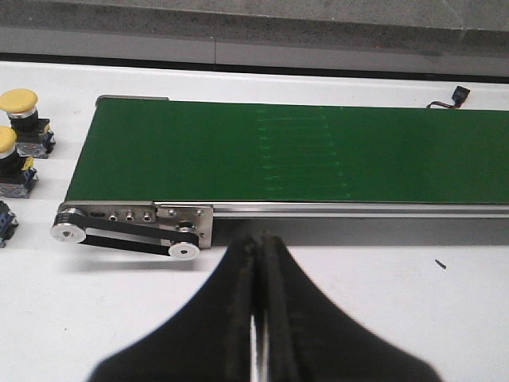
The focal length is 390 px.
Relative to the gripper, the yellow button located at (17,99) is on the left.
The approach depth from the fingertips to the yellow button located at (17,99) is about 32 cm.
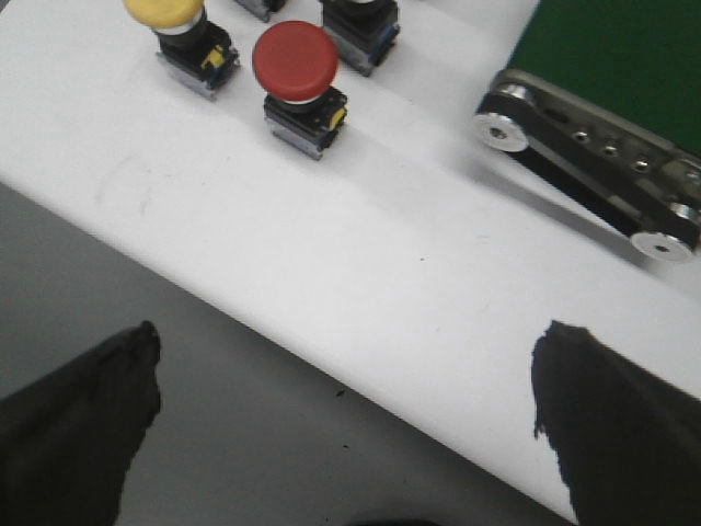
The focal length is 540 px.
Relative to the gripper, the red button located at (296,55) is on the left.
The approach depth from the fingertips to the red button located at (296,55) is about 16 cm.
